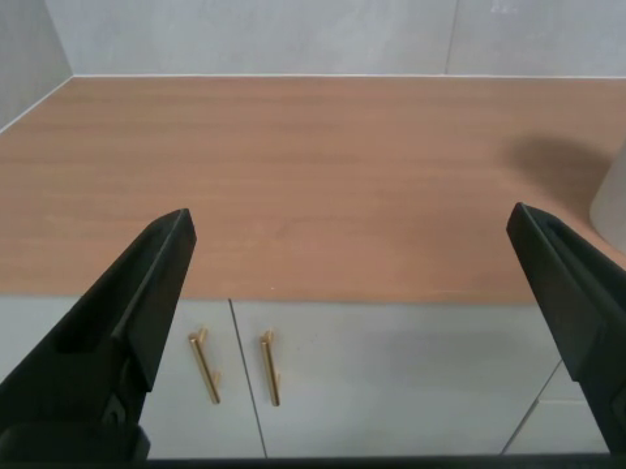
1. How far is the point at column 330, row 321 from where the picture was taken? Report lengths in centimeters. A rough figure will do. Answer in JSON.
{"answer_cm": 44}
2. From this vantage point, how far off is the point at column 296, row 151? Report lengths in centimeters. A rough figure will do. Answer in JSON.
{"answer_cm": 63}
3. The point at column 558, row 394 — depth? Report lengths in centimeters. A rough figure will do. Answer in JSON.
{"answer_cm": 56}
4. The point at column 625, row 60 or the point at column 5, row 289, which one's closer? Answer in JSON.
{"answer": "point at column 5, row 289"}
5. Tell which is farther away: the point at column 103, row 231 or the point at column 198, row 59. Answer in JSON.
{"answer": "point at column 198, row 59"}
